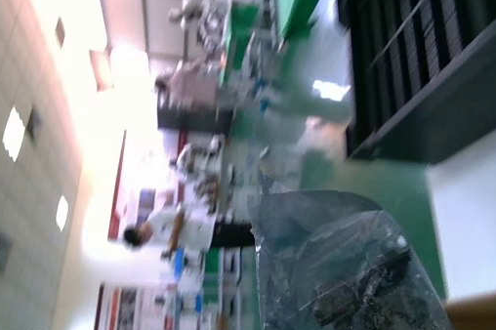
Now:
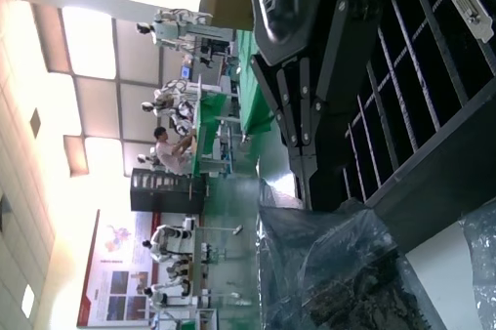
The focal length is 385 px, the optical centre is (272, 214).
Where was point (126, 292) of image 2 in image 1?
[153, 208]
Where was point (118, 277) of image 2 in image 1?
[146, 194]
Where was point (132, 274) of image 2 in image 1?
[159, 192]
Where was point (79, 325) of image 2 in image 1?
[110, 237]
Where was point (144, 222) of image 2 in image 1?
[170, 140]
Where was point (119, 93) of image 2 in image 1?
[145, 1]
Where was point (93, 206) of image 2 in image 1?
[119, 123]
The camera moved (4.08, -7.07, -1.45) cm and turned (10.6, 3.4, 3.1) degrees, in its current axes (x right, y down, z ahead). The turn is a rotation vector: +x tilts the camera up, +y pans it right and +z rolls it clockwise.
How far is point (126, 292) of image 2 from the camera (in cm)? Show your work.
In image 1: (153, 208)
Lens distortion: small
Corrected for the turn = (153, 208) rotated by (-10.6, -3.4, -3.1) degrees = (127, 288)
Shift in y = 288 - 292 = -4 px, too small to triangulate
Depth by eye ≈ 738.7 cm
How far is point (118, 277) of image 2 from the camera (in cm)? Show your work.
In image 1: (146, 194)
Lens distortion: small
Corrected for the turn = (146, 194) rotated by (-10.6, -3.4, -3.1) degrees = (120, 274)
Shift in y = 274 - 277 = -3 px, too small to triangulate
Depth by eye ≈ 748.1 cm
